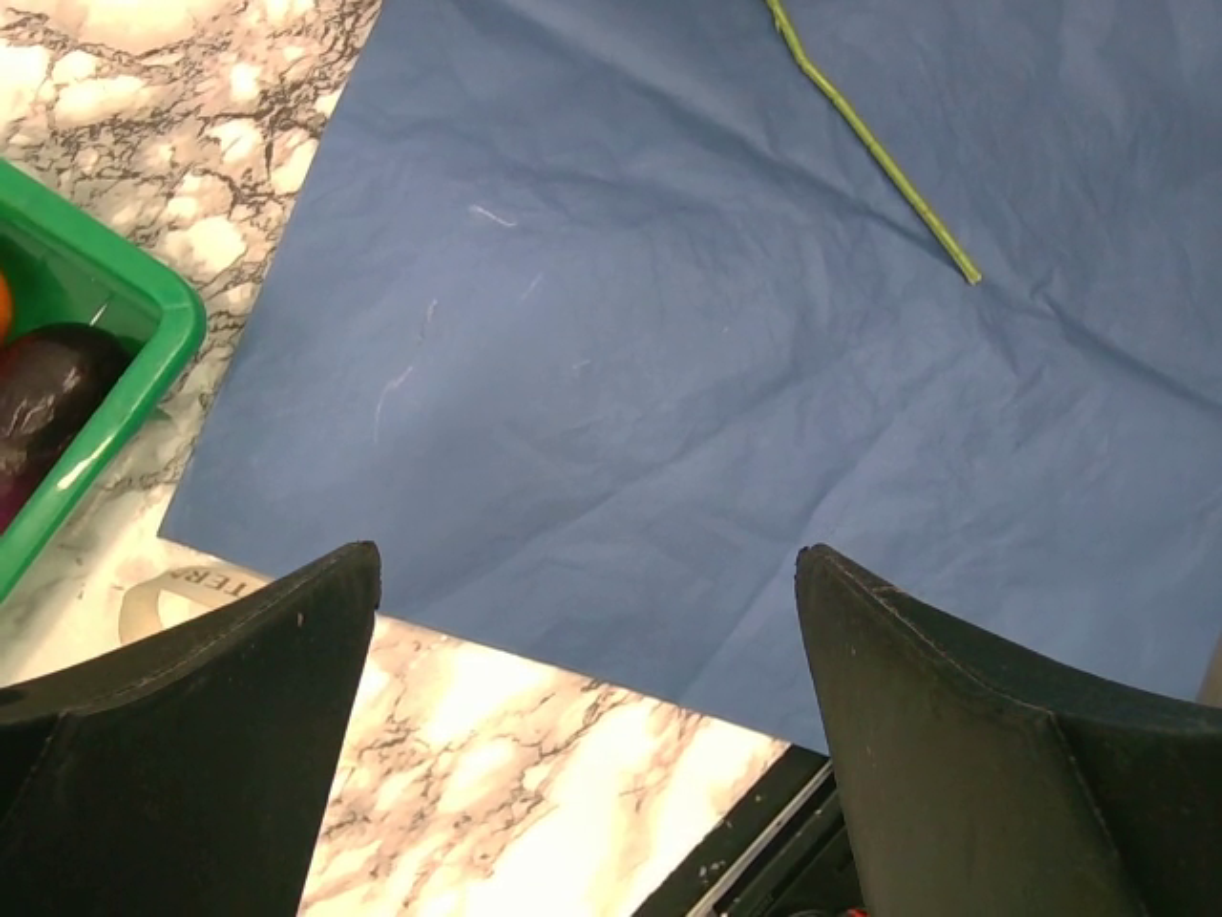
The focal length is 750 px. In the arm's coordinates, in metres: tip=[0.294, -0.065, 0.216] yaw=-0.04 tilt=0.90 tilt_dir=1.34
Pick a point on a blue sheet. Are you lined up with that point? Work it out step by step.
Blue sheet: pixel (608, 335)
Going straight down, the gripper lands at: (501, 507)
Gap right in the picture ≈ 0.049 m
Gap up in the picture ≈ 0.081 m
Picture right, in the arm's axes = (cos(yaw), sin(yaw)) = (cos(-0.04), sin(-0.04)) = (0.999, -0.040)
Picture up, in the arm's axes = (-sin(yaw), cos(yaw)) = (0.040, 0.999)
Move = gap right × picture right + gap up × picture up = 0.049 × (0.999, -0.040) + 0.081 × (0.040, 0.999) = (0.052, 0.079) m
Target = tip + move = (0.294, -0.065) + (0.052, 0.079) = (0.346, 0.014) m
Distance to move = √(0.052² + 0.079²) = 0.095 m
Lined up (within 0.02 m)? 0.095 ≥ 0.02, so no
